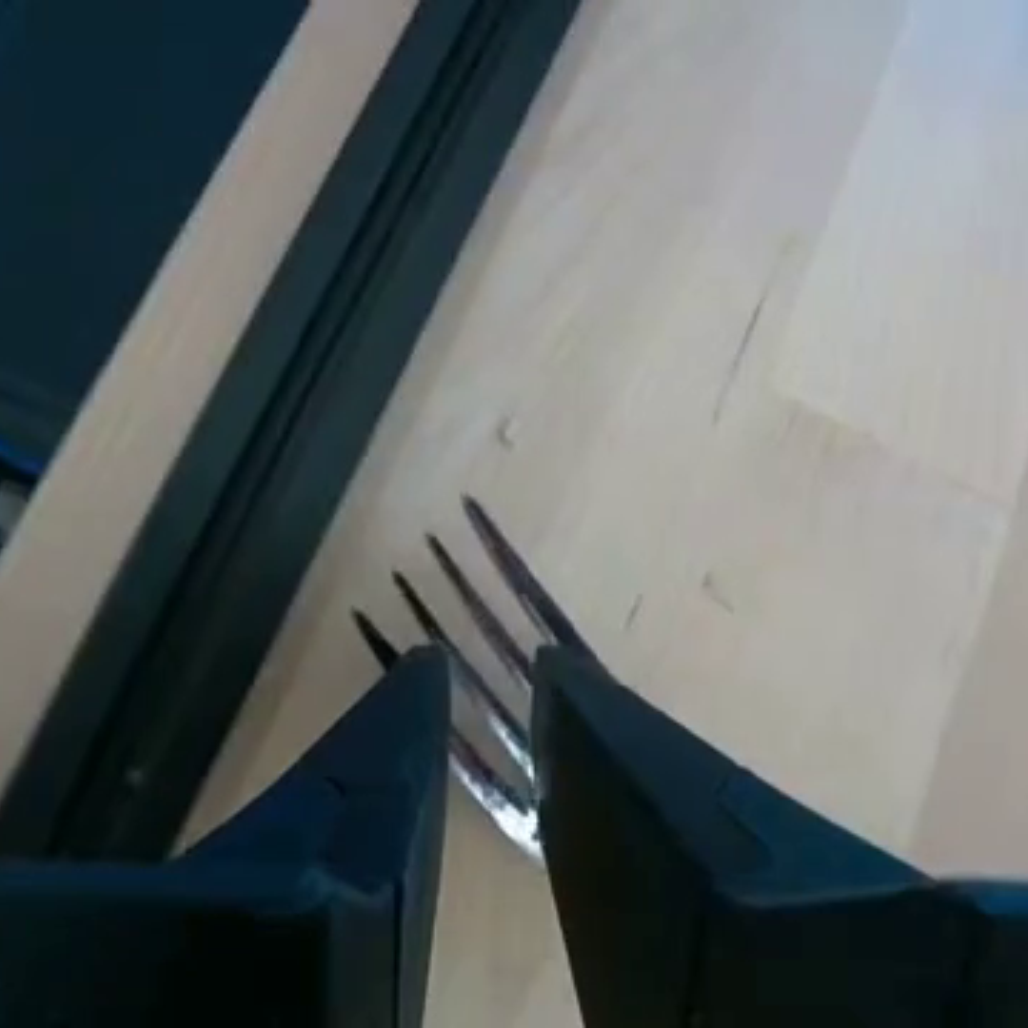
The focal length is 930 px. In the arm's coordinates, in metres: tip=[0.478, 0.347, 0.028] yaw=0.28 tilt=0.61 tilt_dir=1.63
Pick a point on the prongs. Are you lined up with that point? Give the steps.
Prongs: at (461, 583)
Going straight down, the gripper lands at: (449, 698)
Gap right in the picture ~ 0.002 m
Gap up in the picture ~ 0.016 m
Picture right, in the arm's axes = (cos(yaw), sin(yaw)) = (cos(0.28), sin(0.28)) = (0.961, 0.276)
Picture up, in the arm's axes = (-sin(yaw), cos(yaw)) = (-0.276, 0.961)
Move = gap right * picture right + gap up * picture up = 0.002 * (0.961, 0.276) + 0.016 * (-0.276, 0.961) = (-0.002, 0.016) m
New position = tip + move = (0.478, 0.347) + (-0.002, 0.016) = (0.476, 0.363) m
Length of the move = sqrt((-0.002)**2 + 0.016**2) = 0.016 m
Lined up (within 0.02 m)? 0.016 < 0.02, so yes
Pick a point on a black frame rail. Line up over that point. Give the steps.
Black frame rail: at (306, 372)
Going straight down, the gripper lands at: (449, 698)
Gap right in the picture ~ -0.022 m
Gap up in the picture ~ 0.039 m
Picture right, in the arm's axes = (cos(yaw), sin(yaw)) = (cos(0.28), sin(0.28)) = (0.961, 0.276)
Picture up, in the arm's axes = (-sin(yaw), cos(yaw)) = (-0.276, 0.961)
Move = gap right * picture right + gap up * picture up = -0.022 * (0.961, 0.276) + 0.039 * (-0.276, 0.961) = (-0.032, 0.031) m
New position = tip + move = (0.478, 0.347) + (-0.032, 0.031) = (0.446, 0.378) m
Length of the move = sqrt((-0.032)**2 + 0.031**2) = 0.045 m
Lined up already (within 0.02 m)? 0.045 >= 0.02, so no
